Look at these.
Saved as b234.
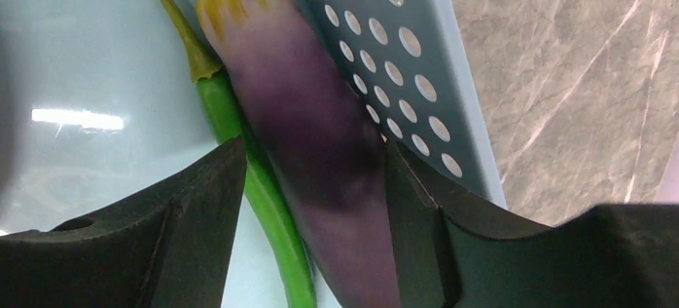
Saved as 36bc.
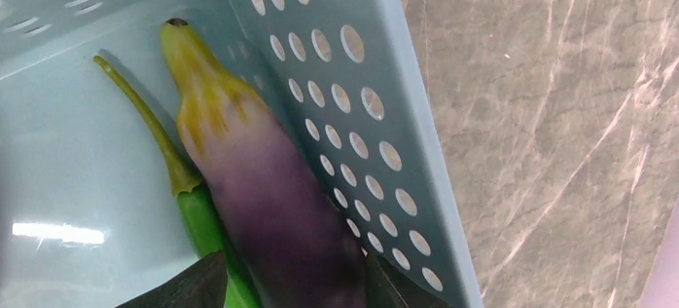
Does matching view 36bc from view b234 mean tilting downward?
No
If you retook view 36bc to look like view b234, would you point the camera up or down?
Down
